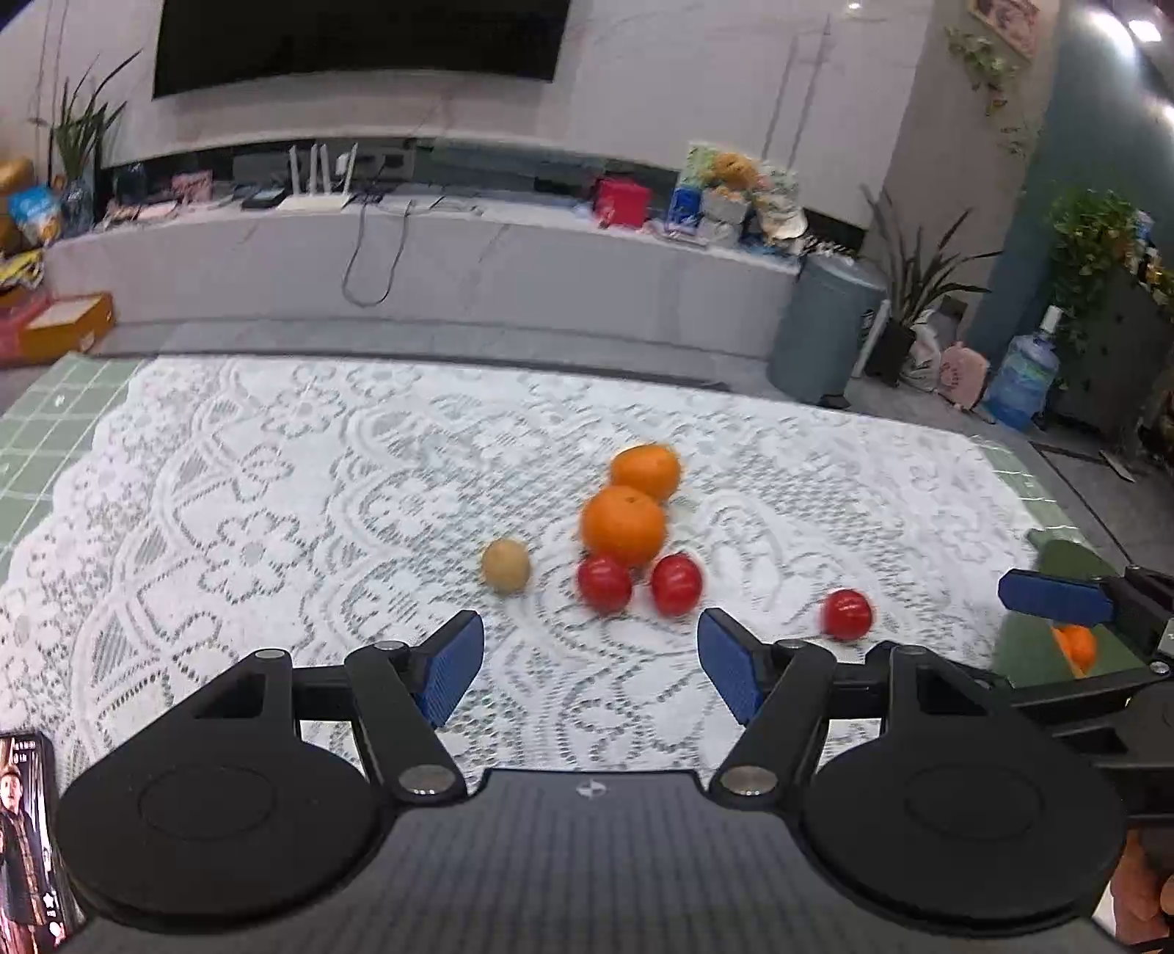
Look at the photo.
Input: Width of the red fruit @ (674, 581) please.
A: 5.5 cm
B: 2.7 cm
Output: B
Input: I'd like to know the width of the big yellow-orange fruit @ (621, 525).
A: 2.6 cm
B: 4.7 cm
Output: B
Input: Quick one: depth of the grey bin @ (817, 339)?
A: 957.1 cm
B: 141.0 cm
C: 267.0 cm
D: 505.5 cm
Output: B
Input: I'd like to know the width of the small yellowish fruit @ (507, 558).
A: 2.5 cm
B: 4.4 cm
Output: A
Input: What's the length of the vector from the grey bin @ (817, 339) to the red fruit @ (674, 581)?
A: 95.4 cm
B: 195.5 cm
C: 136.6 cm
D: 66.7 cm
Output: C
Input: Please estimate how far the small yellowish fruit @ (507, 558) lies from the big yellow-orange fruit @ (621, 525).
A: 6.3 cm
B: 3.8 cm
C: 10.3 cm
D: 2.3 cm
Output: A
